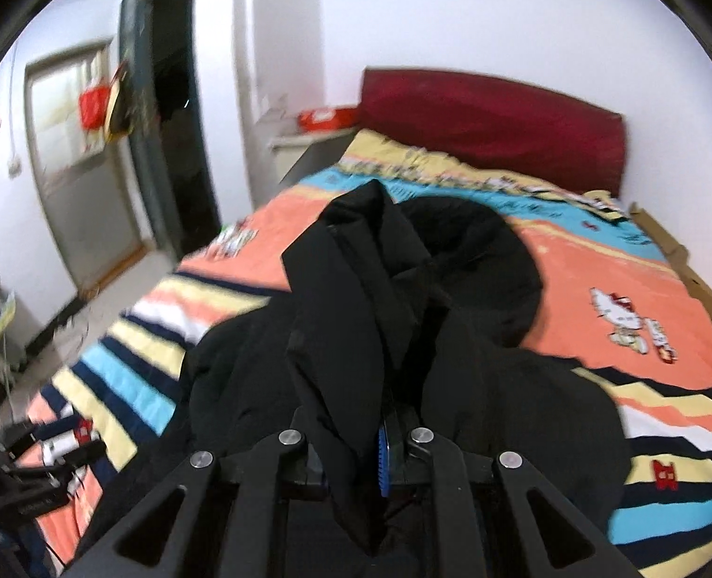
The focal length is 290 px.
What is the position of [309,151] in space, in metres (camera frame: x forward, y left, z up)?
(1.252, 0.218, 0.650)

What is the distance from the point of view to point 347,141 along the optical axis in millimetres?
1374

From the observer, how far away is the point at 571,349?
372 millimetres

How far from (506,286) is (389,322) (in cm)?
38.8

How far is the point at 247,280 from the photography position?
52.1 cm

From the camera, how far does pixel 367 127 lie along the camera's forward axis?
1344 millimetres

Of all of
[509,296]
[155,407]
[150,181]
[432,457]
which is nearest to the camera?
[432,457]

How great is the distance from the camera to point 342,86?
1.366m

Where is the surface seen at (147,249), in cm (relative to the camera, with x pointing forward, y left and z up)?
(183.7, 162.7, 33.9)

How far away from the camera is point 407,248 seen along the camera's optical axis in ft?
0.371

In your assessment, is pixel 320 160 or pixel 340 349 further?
pixel 320 160

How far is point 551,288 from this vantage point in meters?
0.509

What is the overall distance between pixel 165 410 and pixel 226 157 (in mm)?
1166

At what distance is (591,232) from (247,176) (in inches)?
54.80

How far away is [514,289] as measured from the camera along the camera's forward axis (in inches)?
15.63

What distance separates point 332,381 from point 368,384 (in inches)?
0.43

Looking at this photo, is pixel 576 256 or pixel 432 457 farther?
pixel 576 256
